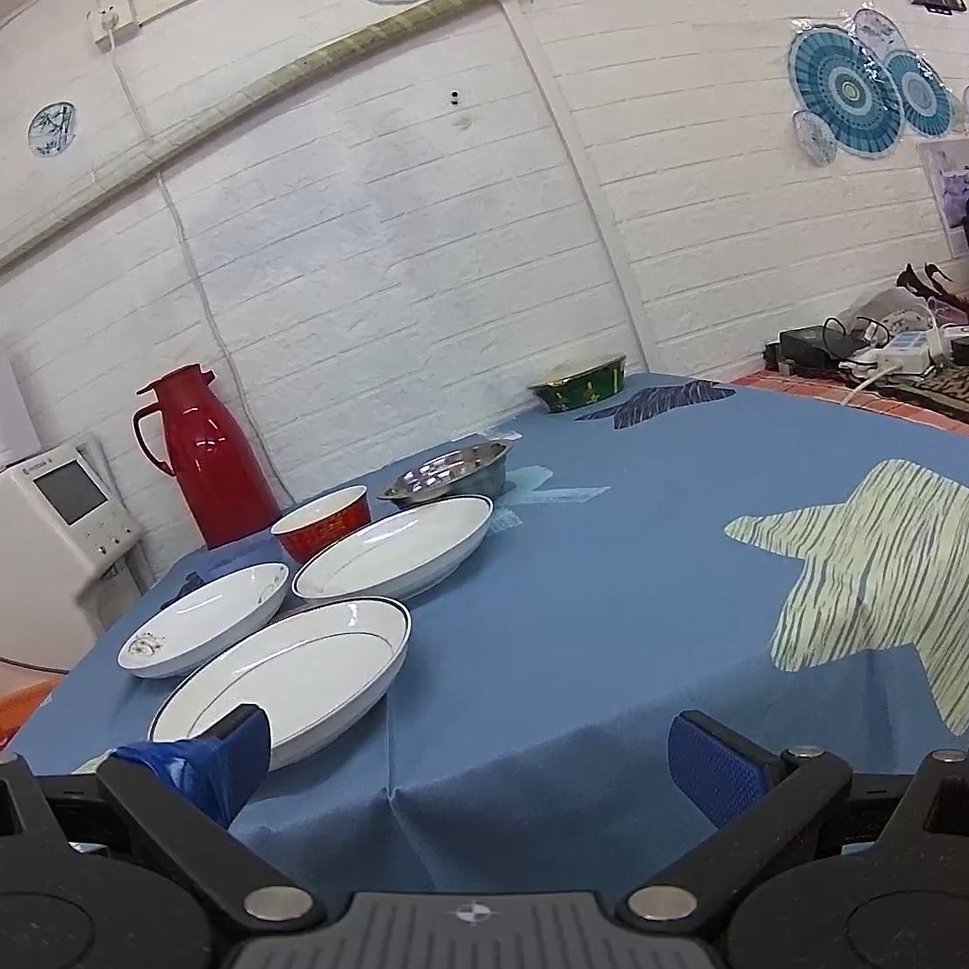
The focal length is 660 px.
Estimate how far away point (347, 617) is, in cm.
44.2
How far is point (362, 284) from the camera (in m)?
1.02
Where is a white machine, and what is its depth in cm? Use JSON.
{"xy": [20, 572], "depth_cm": 85.3}
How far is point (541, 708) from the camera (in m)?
0.30
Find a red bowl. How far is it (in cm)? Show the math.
Location: (323, 521)
Opposite edges: (282, 546), (366, 495)
Apparent span = sqrt((366 - 282)**2 + (546 - 495)**2) = 98 px
True span ~ 9.7 cm
Distance from the camera = focal length * true span / apparent span = 660 * 9.7 / 98 = 65.3 cm
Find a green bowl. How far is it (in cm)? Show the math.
Location: (586, 383)
Opposite edges: (535, 395), (623, 375)
Apparent span = sqrt((623 - 535)**2 + (395 - 375)**2) = 90 px
True span ~ 14.1 cm
Distance from the camera = focal length * true span / apparent span = 660 * 14.1 / 90 = 103.4 cm
